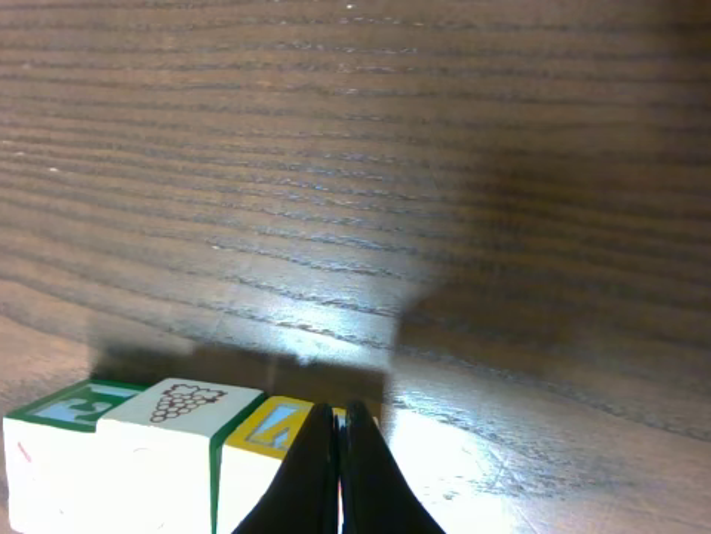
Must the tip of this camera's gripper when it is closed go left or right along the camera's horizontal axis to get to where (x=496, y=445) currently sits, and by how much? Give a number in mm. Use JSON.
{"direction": "right", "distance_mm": 39}

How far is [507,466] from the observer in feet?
0.383

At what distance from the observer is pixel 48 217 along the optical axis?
0.142 m

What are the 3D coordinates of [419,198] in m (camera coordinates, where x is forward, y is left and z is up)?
(0.115, -0.015, 0.016)

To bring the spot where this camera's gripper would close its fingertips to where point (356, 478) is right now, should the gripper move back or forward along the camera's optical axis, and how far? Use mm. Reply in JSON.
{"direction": "back", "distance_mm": 30}

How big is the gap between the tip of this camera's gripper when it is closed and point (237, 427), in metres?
0.028

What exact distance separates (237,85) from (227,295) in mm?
56

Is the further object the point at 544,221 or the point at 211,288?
the point at 211,288

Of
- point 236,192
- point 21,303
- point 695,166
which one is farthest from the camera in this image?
point 21,303

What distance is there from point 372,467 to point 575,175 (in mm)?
77

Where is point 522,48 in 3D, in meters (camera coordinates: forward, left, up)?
(0.106, -0.036, 0.048)

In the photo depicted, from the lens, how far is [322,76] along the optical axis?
11.7 centimetres

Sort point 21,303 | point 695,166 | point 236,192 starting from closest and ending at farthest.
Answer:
point 695,166 → point 236,192 → point 21,303

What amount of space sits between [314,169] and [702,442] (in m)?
0.106

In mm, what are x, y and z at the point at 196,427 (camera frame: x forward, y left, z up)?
(106, 36, -36)

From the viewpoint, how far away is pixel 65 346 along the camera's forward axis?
14.5 cm

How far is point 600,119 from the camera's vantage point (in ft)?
0.341

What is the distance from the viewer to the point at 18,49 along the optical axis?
0.452 ft

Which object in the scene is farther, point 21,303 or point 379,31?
point 21,303

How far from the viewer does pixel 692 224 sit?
10.2 cm

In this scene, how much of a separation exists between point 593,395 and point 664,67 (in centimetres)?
7.1

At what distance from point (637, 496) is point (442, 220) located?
76 mm

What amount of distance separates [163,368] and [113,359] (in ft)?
0.058

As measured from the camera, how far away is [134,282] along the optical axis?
0.449ft

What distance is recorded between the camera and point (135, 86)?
130 mm

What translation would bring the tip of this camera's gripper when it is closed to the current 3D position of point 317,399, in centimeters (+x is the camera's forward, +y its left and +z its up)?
(3.2, 0.5, -0.1)
